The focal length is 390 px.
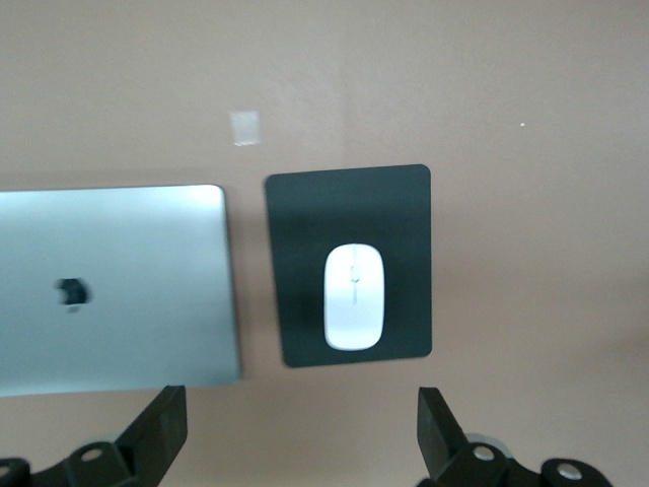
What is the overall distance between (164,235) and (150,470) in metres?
0.29

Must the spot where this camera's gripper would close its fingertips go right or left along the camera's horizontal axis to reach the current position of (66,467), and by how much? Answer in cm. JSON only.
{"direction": "left", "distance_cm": 5.8}

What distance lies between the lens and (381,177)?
381 millimetres

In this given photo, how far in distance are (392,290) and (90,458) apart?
1.090 ft

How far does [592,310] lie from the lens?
1.396ft

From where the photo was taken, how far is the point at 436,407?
12.9 cm

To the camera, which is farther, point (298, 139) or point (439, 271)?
point (439, 271)

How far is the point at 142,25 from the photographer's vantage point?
0.34 m

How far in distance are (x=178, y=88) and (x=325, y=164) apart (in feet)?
0.49

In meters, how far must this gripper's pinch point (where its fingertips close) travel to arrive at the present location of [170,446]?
0.05

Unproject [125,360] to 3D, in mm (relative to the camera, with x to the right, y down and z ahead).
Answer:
(-212, 118, 408)

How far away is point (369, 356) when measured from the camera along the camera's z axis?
0.43 metres

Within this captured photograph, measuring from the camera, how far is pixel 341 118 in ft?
1.21

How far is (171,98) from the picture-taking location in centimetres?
35.8

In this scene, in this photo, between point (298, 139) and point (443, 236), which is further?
point (443, 236)

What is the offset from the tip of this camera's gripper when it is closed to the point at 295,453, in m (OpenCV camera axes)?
(-0.027, 0.175, 0.288)

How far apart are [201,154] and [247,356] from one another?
214 millimetres

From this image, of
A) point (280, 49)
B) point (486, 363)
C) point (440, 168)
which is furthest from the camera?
point (486, 363)

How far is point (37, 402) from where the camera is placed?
0.42m

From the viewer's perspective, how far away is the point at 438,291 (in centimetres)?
41.3

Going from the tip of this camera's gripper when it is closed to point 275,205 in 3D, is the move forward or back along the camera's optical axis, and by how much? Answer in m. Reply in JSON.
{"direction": "forward", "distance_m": 0.219}

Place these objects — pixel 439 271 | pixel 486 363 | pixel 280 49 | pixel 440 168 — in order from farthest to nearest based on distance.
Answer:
pixel 486 363
pixel 439 271
pixel 440 168
pixel 280 49

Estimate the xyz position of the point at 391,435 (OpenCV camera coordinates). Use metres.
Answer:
(0.074, 0.217, 0.453)

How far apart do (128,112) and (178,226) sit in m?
0.11

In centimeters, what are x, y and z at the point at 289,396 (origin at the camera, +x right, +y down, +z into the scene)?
(-4.2, 16.5, 43.5)

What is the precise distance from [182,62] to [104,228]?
172mm

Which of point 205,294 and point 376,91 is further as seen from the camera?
point 205,294
